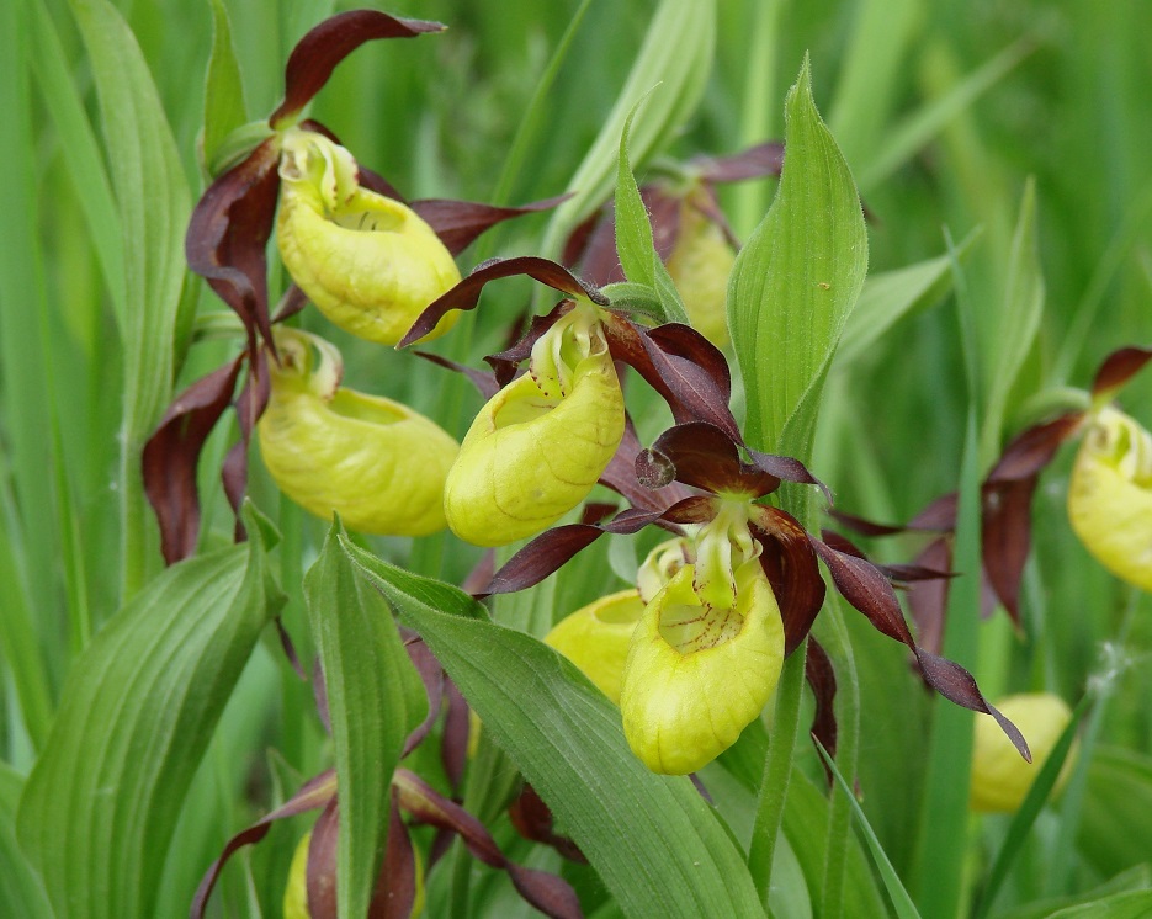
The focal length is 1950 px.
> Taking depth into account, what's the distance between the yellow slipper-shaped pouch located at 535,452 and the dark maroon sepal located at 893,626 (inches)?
About 2.4 inches.
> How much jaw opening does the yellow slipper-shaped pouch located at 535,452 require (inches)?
About 0.8 inches.
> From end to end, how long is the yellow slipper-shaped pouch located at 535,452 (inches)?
About 1.4 inches.
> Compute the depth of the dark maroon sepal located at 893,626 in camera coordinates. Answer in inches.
About 11.9 inches.
